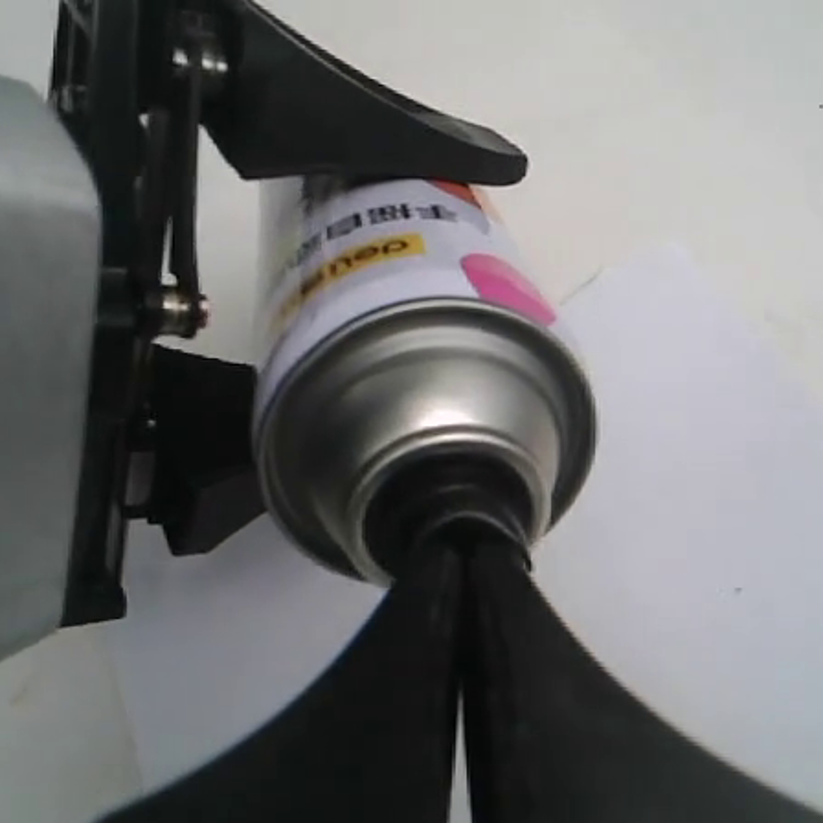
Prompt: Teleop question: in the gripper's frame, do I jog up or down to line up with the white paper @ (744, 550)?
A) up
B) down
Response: B

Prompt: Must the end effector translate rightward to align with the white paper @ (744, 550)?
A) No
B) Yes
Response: B

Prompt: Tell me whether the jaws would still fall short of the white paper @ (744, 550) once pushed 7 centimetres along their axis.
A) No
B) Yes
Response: B

